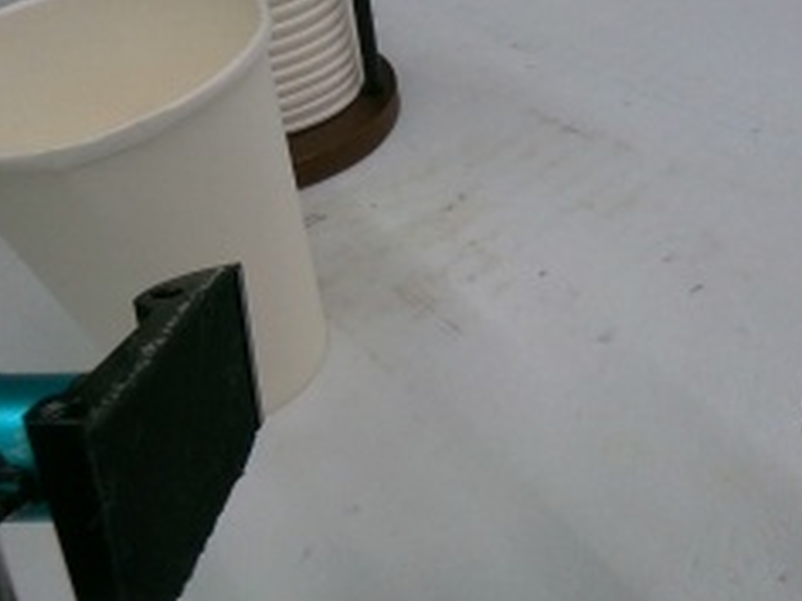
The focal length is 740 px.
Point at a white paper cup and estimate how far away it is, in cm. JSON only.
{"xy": [86, 103], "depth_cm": 17.8}
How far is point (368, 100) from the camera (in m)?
0.281
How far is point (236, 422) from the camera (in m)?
0.100
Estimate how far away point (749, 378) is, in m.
0.186
